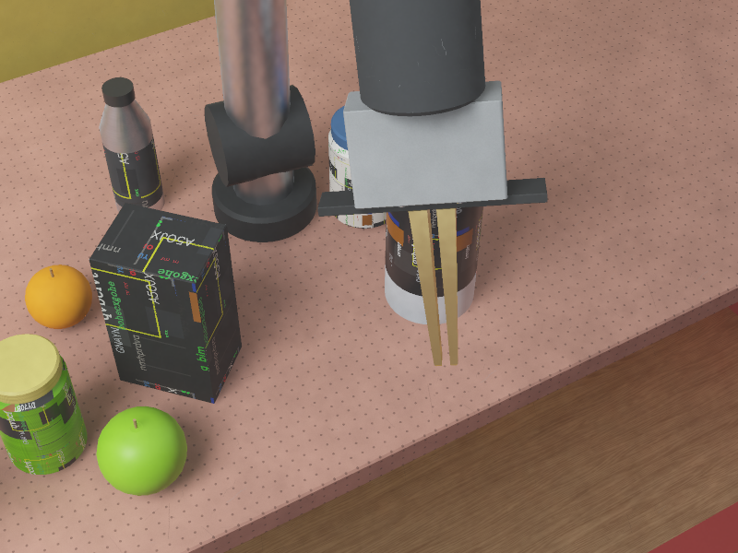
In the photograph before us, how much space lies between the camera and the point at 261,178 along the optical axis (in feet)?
3.703

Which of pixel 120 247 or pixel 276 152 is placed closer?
pixel 120 247

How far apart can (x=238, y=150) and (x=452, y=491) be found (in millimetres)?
1095

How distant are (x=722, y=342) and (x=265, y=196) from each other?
54.34 inches

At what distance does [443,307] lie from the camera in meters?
1.079

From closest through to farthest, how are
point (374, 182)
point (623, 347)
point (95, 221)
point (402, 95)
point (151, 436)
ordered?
point (402, 95), point (374, 182), point (151, 436), point (623, 347), point (95, 221)

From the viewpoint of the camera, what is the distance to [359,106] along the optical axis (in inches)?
25.26

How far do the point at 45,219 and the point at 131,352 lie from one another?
10.00 inches

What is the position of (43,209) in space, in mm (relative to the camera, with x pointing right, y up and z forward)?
(-342, 70, 1200)

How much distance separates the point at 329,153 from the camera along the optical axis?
1134mm

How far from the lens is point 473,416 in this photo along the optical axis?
1028mm

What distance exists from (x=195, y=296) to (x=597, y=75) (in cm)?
65.2

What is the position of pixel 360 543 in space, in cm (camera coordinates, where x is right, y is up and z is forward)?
(-1.5, -45.6, 195.0)

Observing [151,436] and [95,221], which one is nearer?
[151,436]

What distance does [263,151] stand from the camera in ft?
3.586

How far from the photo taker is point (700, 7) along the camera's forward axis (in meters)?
1.452

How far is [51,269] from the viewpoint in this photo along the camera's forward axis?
1051 millimetres
